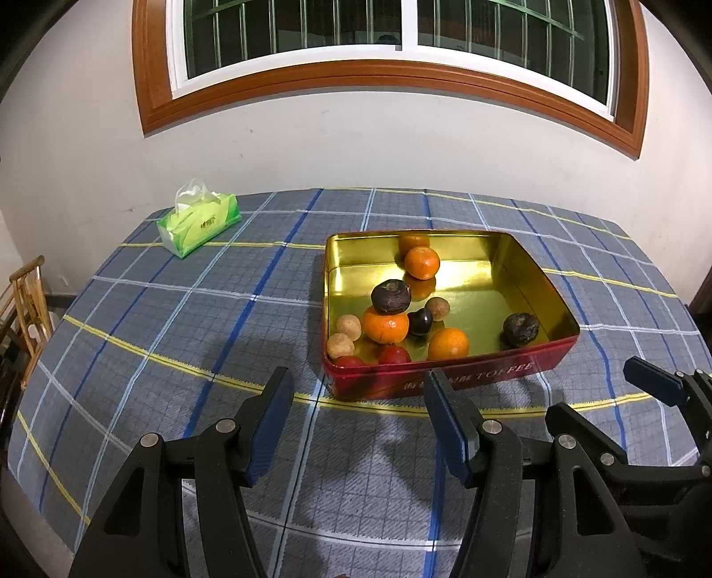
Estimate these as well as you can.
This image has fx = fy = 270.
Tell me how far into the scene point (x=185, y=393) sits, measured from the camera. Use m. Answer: 0.213 metres.
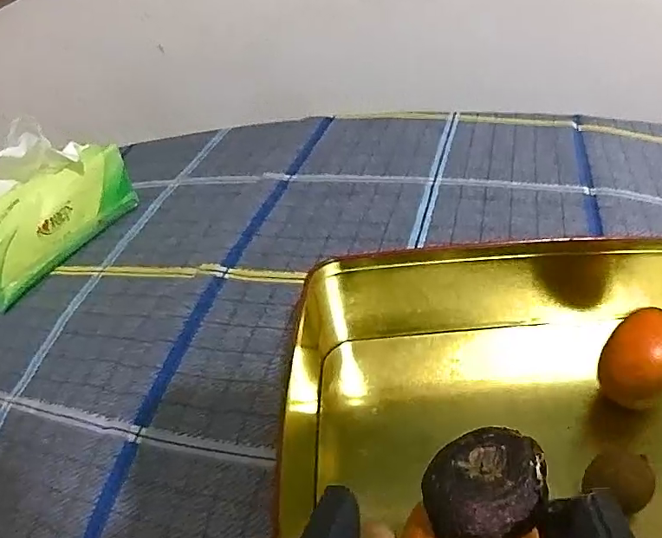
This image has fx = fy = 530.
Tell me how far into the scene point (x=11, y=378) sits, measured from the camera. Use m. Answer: 0.279 metres.
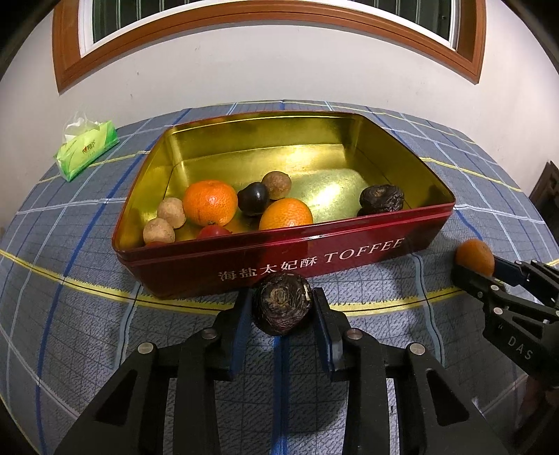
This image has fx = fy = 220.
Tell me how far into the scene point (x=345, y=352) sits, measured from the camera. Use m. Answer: 0.071 metres.
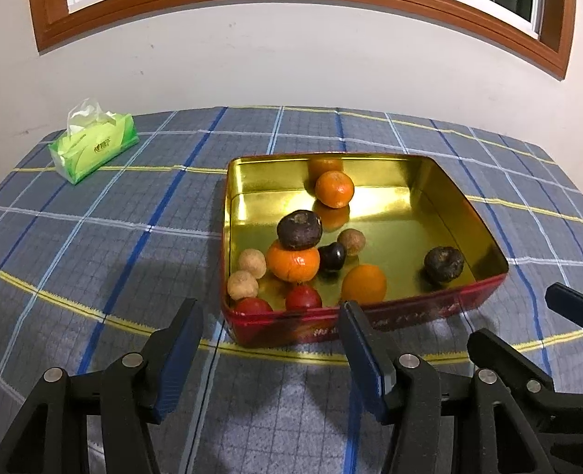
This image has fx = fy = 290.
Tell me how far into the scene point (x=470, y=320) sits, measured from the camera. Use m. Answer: 0.214 metres.
